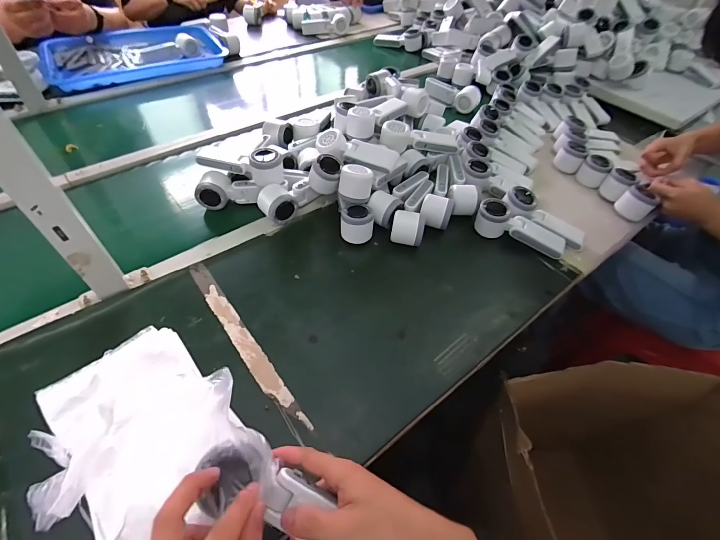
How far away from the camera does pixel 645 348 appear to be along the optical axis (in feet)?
2.935

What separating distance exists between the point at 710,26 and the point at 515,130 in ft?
1.238

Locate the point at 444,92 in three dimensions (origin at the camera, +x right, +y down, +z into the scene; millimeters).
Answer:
(238, -495, 1008)

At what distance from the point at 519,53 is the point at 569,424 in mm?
1117

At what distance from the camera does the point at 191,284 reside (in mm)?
568

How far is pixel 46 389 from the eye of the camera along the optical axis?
1.297 feet

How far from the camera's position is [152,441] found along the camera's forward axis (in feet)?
1.248

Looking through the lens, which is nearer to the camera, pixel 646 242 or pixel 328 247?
pixel 328 247

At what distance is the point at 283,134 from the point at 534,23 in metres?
0.852

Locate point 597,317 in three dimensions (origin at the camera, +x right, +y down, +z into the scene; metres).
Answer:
(0.636, 0.126, 0.966)

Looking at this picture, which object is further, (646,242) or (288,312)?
(646,242)

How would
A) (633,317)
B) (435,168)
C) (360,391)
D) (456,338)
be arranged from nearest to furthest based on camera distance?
(360,391) → (456,338) → (435,168) → (633,317)

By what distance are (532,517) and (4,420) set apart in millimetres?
724

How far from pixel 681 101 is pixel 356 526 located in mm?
1333

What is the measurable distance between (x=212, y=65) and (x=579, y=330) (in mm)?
1344

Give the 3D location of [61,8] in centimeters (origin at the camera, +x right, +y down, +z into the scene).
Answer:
(-79.9, -70.2, 96.6)

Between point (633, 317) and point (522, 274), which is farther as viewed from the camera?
point (633, 317)

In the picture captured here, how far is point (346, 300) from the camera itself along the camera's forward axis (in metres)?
0.562

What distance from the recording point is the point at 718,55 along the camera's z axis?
0.536 meters

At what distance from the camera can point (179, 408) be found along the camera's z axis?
41.1 cm

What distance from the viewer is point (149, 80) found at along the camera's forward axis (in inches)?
40.31

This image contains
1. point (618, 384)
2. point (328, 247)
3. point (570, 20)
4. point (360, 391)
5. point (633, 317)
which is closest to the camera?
point (360, 391)

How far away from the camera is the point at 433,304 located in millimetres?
589
